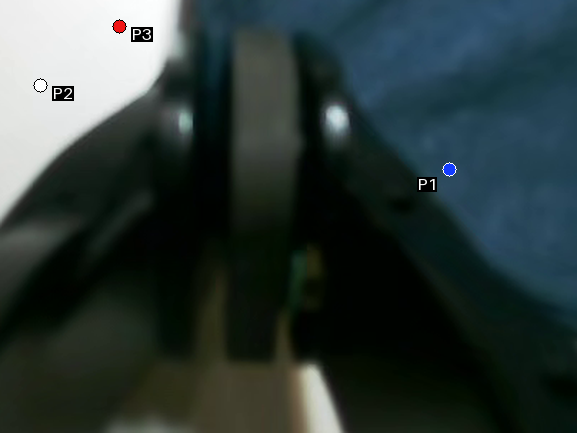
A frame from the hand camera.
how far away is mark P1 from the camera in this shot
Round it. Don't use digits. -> Thirteen centimetres.
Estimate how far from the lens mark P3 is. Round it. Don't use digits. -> Twelve centimetres.
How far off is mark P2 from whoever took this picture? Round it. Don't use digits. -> Twelve centimetres.
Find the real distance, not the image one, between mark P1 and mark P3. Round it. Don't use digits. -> Six centimetres.
